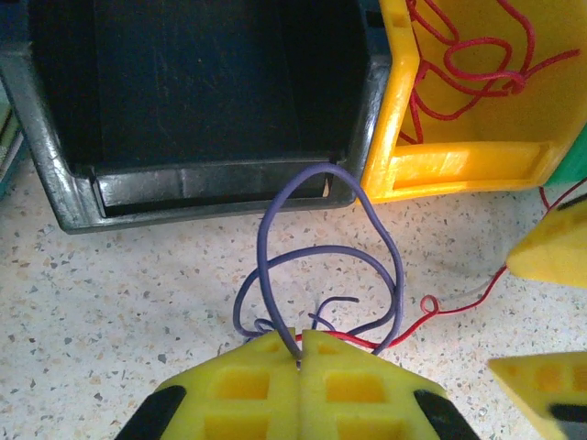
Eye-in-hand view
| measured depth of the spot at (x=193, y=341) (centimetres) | 16.1 |
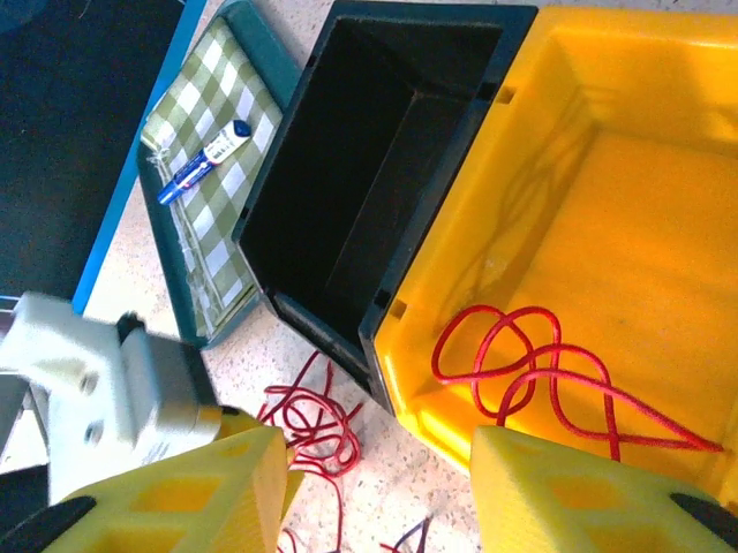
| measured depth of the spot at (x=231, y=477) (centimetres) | 7.0 |
